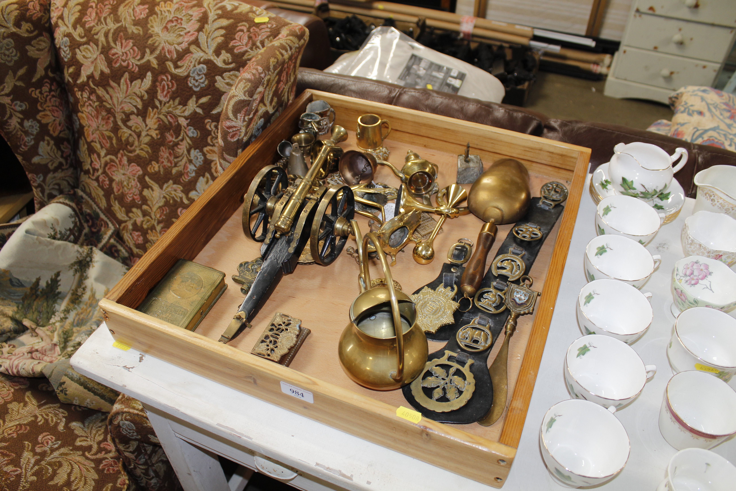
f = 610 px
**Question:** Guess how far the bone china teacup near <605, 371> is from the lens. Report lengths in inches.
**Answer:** 26.0

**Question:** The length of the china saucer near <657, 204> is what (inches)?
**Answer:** 5.1

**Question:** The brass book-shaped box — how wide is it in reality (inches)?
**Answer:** 2.9

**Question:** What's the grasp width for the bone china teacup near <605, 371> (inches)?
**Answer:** 3.6

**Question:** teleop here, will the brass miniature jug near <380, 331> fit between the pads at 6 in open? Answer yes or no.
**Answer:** yes

